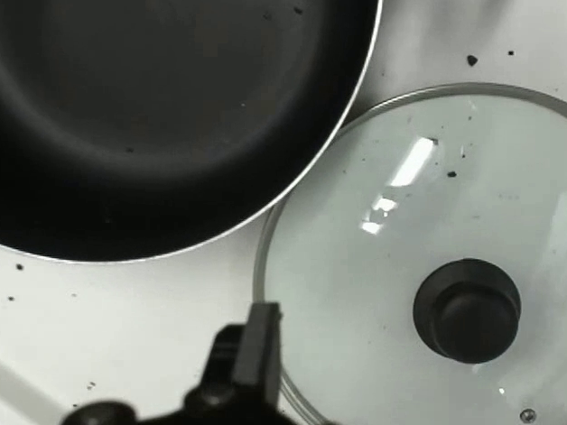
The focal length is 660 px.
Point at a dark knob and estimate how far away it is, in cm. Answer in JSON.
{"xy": [467, 302], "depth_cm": 37.8}
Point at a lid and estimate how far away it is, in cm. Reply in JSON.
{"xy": [463, 257], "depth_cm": 40.5}
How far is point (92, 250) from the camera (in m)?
0.322
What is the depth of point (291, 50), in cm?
37.4
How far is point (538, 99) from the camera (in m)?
0.379
